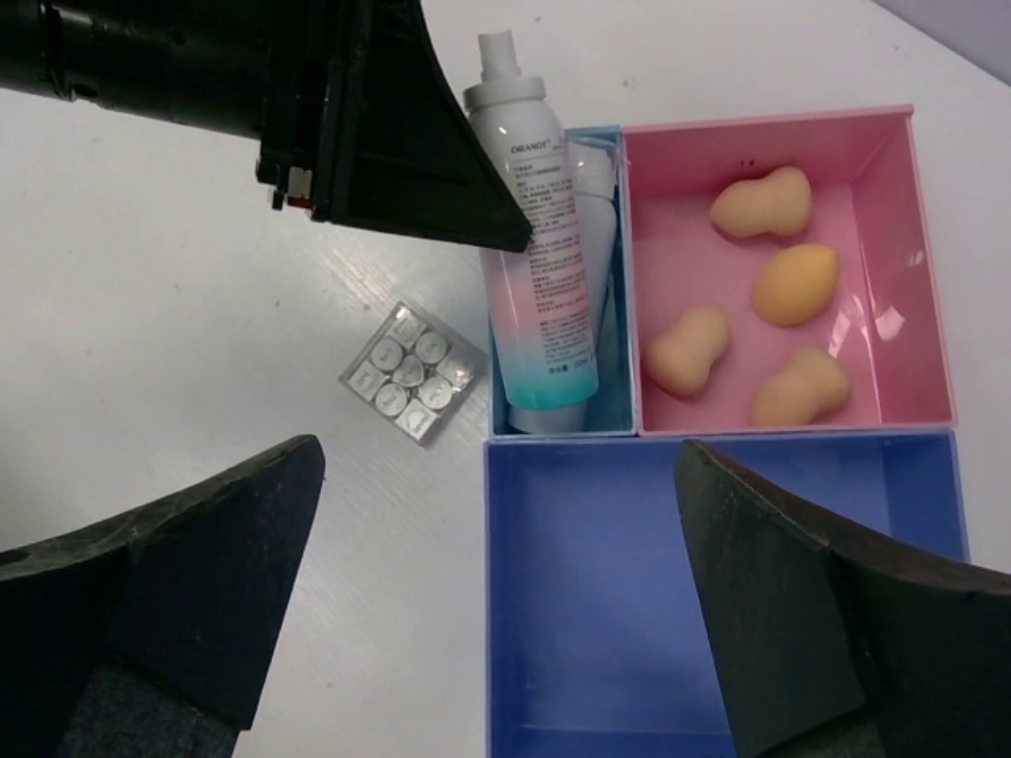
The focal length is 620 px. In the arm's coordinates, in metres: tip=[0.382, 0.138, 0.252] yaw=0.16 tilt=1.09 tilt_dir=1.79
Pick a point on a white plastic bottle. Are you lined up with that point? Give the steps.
White plastic bottle: at (539, 299)
Where the gripper would land, going straight down: (553, 487)
Error right in the picture ≈ 0.003 m
Error up in the picture ≈ 0.074 m
Picture right, in the arm's axes = (cos(yaw), sin(yaw)) = (cos(0.16), sin(0.16)) = (0.987, 0.159)
Picture up, in the arm's axes = (-sin(yaw), cos(yaw)) = (-0.159, 0.987)
Move = error right × picture right + error up × picture up = 0.003 × (0.987, 0.159) + 0.074 × (-0.159, 0.987) = (-0.009, 0.074) m
Goal = tip + move = (0.382, 0.138) + (-0.009, 0.074) = (0.373, 0.212) m
Distance to move = √((-0.009)² + 0.074²) = 0.075 m
Lined up (within 0.02 m)? 0.075 ≥ 0.02, so no
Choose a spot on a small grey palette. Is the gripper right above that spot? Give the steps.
Small grey palette: at (416, 370)
Where the gripper would land, going straight down: (553, 487)
Error right in the picture ≈ -0.085 m
Error up in the picture ≈ 0.072 m
Picture right, in the arm's axes = (cos(yaw), sin(yaw)) = (cos(0.16), sin(0.16)) = (0.987, 0.159)
Picture up, in the arm's axes = (-sin(yaw), cos(yaw)) = (-0.159, 0.987)
Move = error right × picture right + error up × picture up = -0.085 × (0.987, 0.159) + 0.072 × (-0.159, 0.987) = (-0.095, 0.058) m
Goal = tip + move = (0.382, 0.138) + (-0.095, 0.058) = (0.287, 0.196) m
Distance to move = √((-0.095)² + 0.058²) = 0.111 m
Lined up (within 0.02 m)? 0.111 ≥ 0.02, so no
